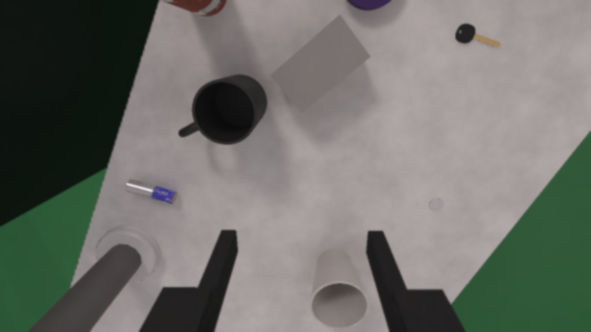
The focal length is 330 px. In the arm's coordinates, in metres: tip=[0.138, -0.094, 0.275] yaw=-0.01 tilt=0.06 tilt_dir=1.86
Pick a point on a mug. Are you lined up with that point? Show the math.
Mug: at (227, 109)
Where the gripper would land: (305, 124)
Gap right in the picture ≈ -0.100 m
Gap up in the picture ≈ 0.020 m
Picture right, in the arm's axes = (cos(yaw), sin(yaw)) = (cos(-0.01), sin(-0.01)) = (1.000, -0.010)
Picture up, in the arm's axes = (-sin(yaw), cos(yaw)) = (0.010, 1.000)
Move = gap right × picture right + gap up × picture up = -0.100 × (1.000, -0.010) + 0.020 × (0.010, 1.000) = (-0.100, 0.021) m
New position = tip + move = (0.138, -0.094) + (-0.100, 0.021) = (0.038, -0.073) m
Length of the move = √((-0.100)² + 0.021²) = 0.102 m
Lined up (within 0.02 m)? 0.102 ≥ 0.02, so no
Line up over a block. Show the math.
Block: at (320, 64)
Where the gripper would land: (305, 124)
Gap right in the picture ≈ 0.016 m
Gap up in the picture ≈ 0.076 m
Picture right, in the arm's axes = (cos(yaw), sin(yaw)) = (cos(-0.01), sin(-0.01)) = (1.000, -0.010)
Picture up, in the arm's axes = (-sin(yaw), cos(yaw)) = (0.010, 1.000)
Move = gap right × picture right + gap up × picture up = 0.016 × (1.000, -0.010) + 0.076 × (0.010, 1.000) = (0.017, 0.076) m
New position = tip + move = (0.138, -0.094) + (0.017, 0.076) = (0.155, -0.018) m
Length of the move = √(0.017² + 0.076²) = 0.078 m
Lined up to begin with (within 0.02 m)? 0.078 ≥ 0.02, so no
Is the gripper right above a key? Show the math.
Key: at (471, 35)
Where the gripper would land: (305, 124)
Gap right in the picture ≈ 0.193 m
Gap up in the picture ≈ 0.106 m
Picture right, in the arm's axes = (cos(yaw), sin(yaw)) = (cos(-0.01), sin(-0.01)) = (1.000, -0.010)
Picture up, in the arm's axes = (-sin(yaw), cos(yaw)) = (0.010, 1.000)
Move = gap right × picture right + gap up × picture up = 0.193 × (1.000, -0.010) + 0.106 × (0.010, 1.000) = (0.194, 0.104) m
New position = tip + move = (0.138, -0.094) + (0.194, 0.104) = (0.332, 0.010) m
Length of the move = √(0.194² + 0.104²) = 0.220 m
Lined up (within 0.02 m)? 0.220 ≥ 0.02, so no
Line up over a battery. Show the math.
Battery: at (150, 191)
Where the gripper would land: (305, 124)
Gap right in the picture ≈ -0.211 m
Gap up in the picture ≈ -0.089 m
Picture right, in the arm's axes = (cos(yaw), sin(yaw)) = (cos(-0.01), sin(-0.01)) = (1.000, -0.010)
Picture up, in the arm's axes = (-sin(yaw), cos(yaw)) = (0.010, 1.000)
Move = gap right × picture right + gap up × picture up = -0.211 × (1.000, -0.010) + (-0.089) × (0.010, 1.000) = (-0.212, -0.087) m
New position = tip + move = (0.138, -0.094) + (-0.212, -0.087) = (-0.074, -0.181) m
Length of the move = √((-0.212)² + (-0.087)²) = 0.229 m
Lined up to begin with (within 0.02 m)? 0.229 ≥ 0.02, so no
